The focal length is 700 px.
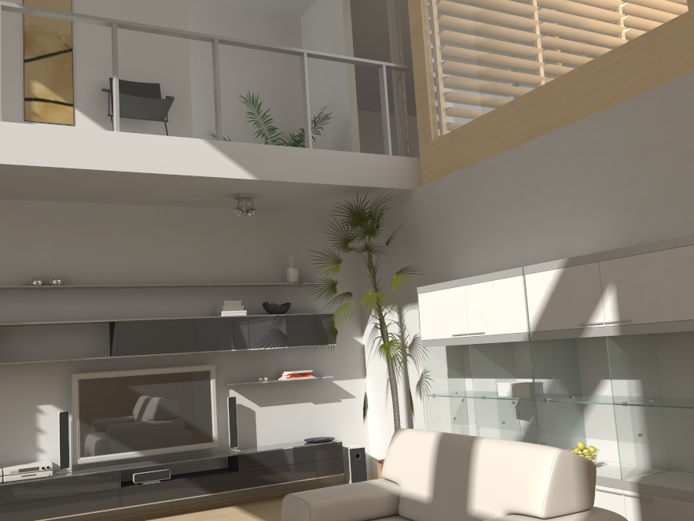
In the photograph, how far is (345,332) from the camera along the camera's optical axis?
277 inches

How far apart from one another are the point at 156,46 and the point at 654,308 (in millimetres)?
4971

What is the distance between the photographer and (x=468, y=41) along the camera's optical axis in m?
5.82

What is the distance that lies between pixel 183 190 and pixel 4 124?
149 cm

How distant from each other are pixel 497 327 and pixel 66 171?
3249mm

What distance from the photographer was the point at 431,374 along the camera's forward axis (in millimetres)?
5520

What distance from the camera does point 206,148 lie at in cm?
544

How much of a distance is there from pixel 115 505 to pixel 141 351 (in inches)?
48.5

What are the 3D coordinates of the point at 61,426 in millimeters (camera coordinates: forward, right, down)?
(5534, -2295, 1330)

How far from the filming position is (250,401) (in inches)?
254

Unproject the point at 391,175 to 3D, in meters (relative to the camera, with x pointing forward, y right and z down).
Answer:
(6.25, 0.40, -0.76)

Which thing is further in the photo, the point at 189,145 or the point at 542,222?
the point at 189,145

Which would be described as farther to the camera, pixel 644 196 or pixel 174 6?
pixel 174 6

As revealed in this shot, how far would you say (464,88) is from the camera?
19.2ft

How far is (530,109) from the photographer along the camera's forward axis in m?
5.17

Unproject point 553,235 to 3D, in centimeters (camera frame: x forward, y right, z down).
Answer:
(483, 142, -17)

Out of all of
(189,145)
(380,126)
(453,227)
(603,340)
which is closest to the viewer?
(603,340)

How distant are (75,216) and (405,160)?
293 centimetres

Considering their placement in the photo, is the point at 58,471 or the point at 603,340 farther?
the point at 58,471

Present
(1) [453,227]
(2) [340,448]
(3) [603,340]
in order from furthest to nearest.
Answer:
1. (2) [340,448]
2. (1) [453,227]
3. (3) [603,340]

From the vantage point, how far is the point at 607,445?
4.42m

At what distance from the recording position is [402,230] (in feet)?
21.3

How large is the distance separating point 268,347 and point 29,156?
260 cm
